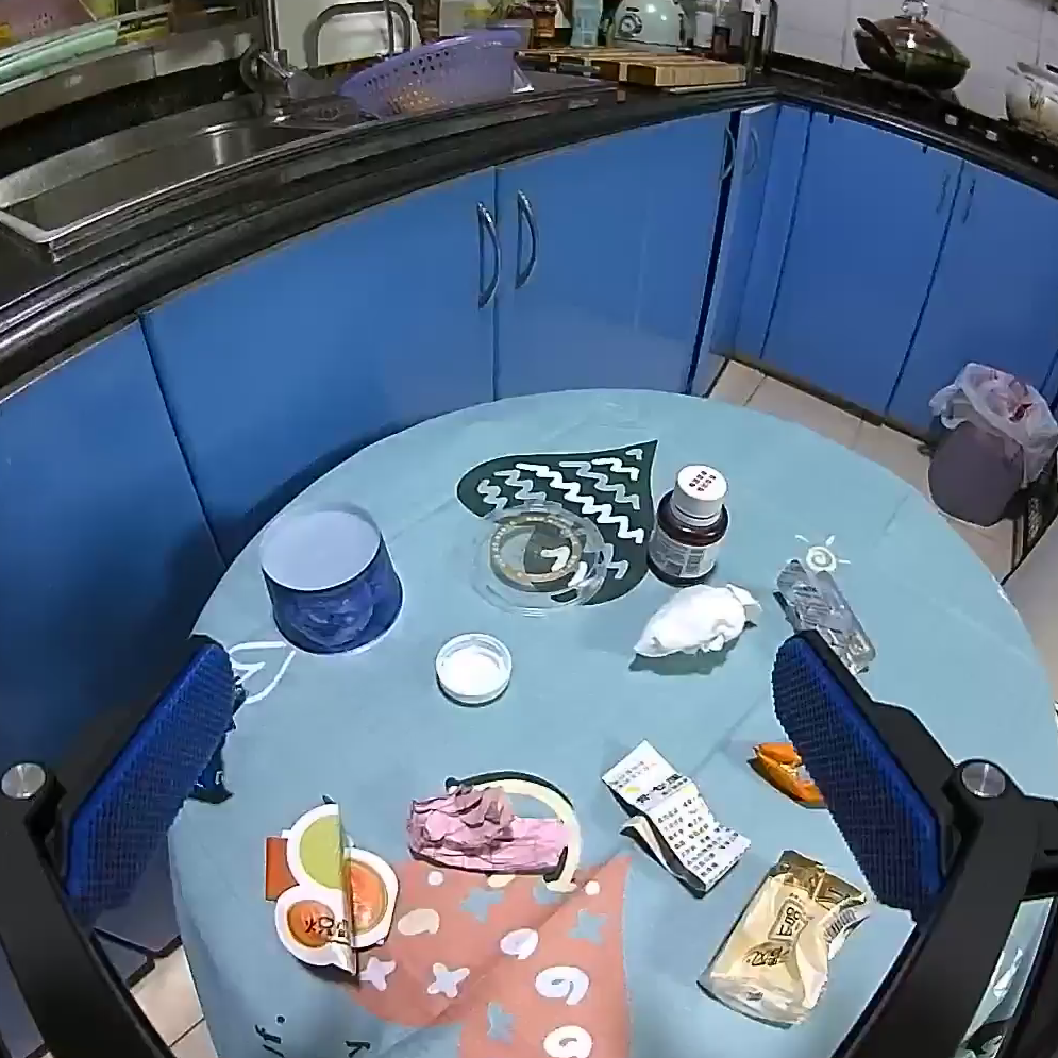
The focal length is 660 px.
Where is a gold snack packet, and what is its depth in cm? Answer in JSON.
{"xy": [784, 938], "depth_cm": 20.5}
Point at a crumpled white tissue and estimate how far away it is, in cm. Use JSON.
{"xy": [699, 619], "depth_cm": 33.5}
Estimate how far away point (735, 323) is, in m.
1.630
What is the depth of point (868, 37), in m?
1.171
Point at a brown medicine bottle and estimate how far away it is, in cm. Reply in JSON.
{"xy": [691, 526], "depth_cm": 37.0}
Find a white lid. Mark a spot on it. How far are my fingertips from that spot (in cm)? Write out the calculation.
Where the fingertips would meet: pixel (501, 633), depth ≈ 13.1 cm
White lid: pixel (473, 667), depth ≈ 34.7 cm
Forward = object depth − fingertip depth = 34.7 − 13.1 = 21.6 cm
Right of the fingertips ≈ -1.6 cm
Down from the fingertips ≈ 7.7 cm
Straight-line distance = √(forward² + right² + down²) = √(21.6² + (-1.6)² + 7.7²) = 23.0 cm
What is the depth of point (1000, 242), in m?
1.100
